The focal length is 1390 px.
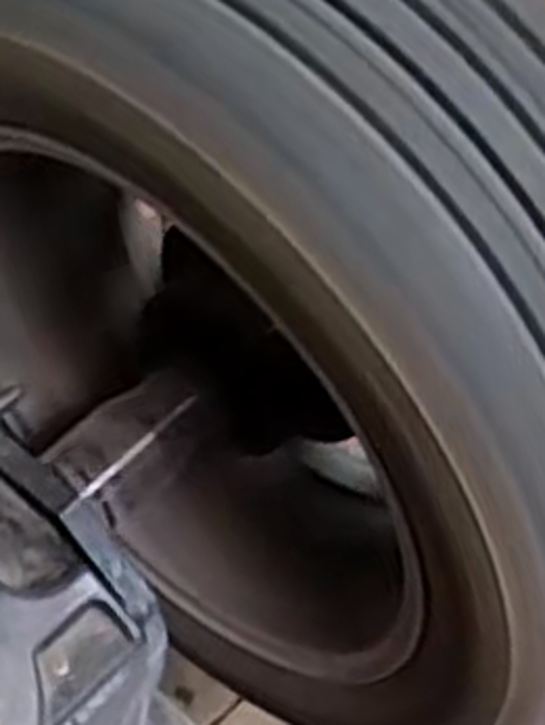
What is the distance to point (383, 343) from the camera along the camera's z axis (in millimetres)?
656

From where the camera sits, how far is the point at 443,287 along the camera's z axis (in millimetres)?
655

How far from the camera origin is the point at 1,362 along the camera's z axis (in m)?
1.052

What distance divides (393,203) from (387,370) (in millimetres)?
76

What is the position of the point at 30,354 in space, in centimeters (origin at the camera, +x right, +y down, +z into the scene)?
(-18.3, -0.6, 105.1)

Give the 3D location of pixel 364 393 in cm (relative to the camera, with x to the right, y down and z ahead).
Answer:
(4.4, 1.6, 68.7)

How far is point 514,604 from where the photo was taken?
715mm

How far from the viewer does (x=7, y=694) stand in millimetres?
620

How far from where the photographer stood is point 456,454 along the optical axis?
668 millimetres

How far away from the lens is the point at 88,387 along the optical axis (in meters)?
1.091

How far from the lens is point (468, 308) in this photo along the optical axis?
2.157ft

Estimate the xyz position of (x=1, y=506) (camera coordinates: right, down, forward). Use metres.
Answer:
(-0.141, 0.074, 0.713)

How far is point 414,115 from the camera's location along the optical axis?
0.664 metres
